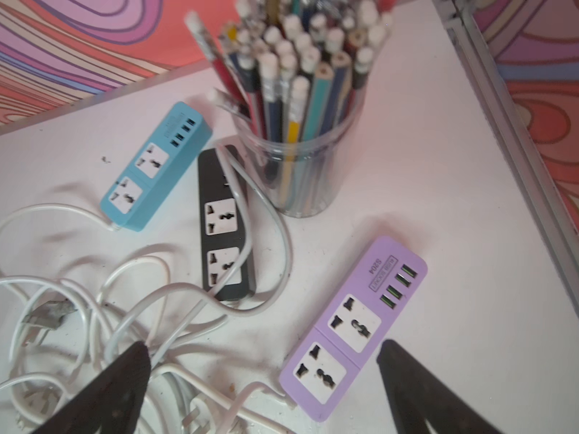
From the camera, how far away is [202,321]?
0.260 metres

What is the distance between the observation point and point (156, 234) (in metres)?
0.291

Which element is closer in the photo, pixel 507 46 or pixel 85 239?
pixel 85 239

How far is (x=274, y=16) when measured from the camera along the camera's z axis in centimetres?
12.6

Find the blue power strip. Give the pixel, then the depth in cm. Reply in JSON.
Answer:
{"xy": [155, 165], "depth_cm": 27.9}

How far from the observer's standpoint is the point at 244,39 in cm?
11.1

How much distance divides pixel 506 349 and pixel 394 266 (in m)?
0.118

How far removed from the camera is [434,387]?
0.244ft

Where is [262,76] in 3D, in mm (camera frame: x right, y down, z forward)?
(-12, -58, 106)

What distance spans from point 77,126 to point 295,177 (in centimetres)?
38.8

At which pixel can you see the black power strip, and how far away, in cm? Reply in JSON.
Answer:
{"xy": [224, 222], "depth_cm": 25.3}

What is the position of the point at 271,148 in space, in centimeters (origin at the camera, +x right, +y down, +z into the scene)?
(-1.2, -3.8, 14.4)

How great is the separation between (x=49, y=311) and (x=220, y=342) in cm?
21.2

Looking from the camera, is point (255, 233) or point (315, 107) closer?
point (315, 107)

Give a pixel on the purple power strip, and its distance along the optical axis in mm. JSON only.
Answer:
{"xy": [355, 327], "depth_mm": 221}

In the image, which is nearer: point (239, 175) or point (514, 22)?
point (239, 175)

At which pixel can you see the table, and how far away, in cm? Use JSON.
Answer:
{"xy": [453, 188], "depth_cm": 27.5}

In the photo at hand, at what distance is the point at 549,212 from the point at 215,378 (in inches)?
14.69

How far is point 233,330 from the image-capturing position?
0.255 m

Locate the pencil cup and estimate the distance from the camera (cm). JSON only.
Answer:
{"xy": [302, 181], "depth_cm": 18.6}

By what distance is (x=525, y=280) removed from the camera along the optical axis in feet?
0.820

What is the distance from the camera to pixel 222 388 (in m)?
0.243
